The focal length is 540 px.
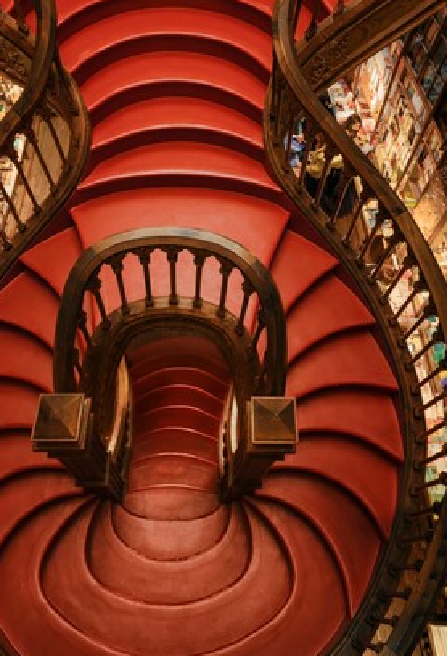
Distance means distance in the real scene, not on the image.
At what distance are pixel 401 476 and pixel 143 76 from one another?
310 centimetres

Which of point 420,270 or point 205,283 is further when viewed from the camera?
point 205,283

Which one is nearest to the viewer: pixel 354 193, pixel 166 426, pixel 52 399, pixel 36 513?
pixel 52 399

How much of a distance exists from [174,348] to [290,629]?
1.94 metres

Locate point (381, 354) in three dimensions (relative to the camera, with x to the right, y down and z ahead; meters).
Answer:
(0.95, 0.13, 3.46)

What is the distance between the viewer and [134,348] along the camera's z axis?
391 centimetres

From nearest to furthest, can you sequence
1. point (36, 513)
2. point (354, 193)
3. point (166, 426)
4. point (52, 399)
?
1. point (52, 399)
2. point (36, 513)
3. point (166, 426)
4. point (354, 193)

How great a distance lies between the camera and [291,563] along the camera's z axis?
3.20 meters

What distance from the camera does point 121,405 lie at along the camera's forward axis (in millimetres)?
4013

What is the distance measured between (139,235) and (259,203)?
1397 mm

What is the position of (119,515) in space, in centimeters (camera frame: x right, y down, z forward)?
(-71, 123, 382)

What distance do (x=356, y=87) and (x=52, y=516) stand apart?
238 inches

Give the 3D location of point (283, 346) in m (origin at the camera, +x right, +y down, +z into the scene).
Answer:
(0.27, 0.07, 2.62)

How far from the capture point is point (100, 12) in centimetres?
384

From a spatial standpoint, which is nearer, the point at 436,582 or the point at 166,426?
the point at 436,582

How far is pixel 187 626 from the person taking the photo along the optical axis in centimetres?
313

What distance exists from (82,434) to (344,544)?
1.61 meters

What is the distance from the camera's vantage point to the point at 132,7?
3903 millimetres

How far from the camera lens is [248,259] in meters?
2.60

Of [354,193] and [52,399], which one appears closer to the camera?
[52,399]

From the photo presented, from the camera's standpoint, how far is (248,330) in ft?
11.0

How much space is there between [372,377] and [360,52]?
2.13 meters

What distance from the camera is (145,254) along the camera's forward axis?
2.60 m
